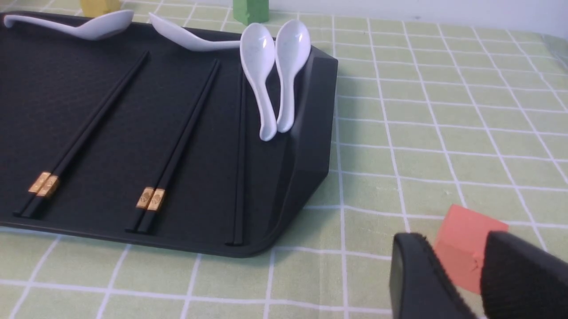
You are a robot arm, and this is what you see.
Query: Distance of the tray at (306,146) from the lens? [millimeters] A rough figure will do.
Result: around 312mm
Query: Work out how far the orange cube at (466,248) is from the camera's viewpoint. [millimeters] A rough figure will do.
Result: around 250mm
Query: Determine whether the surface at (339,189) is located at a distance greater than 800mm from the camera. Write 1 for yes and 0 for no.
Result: 0
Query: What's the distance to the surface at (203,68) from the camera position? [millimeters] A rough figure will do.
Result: around 445mm
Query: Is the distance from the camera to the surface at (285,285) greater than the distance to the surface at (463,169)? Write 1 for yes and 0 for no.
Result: 0
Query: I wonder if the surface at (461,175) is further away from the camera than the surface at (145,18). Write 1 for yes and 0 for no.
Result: 0
